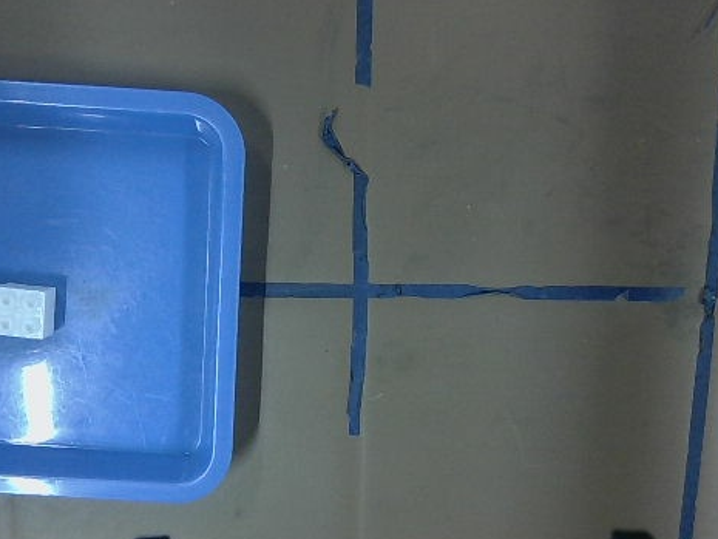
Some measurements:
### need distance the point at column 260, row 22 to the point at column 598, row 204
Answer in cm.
25.2 cm

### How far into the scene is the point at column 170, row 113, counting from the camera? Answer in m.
0.438 m

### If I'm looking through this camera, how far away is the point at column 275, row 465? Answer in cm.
49.6 cm

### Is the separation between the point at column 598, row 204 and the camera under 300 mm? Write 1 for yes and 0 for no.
0

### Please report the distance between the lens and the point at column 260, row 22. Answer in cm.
46.0 cm

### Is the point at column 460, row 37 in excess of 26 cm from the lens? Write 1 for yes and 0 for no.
1

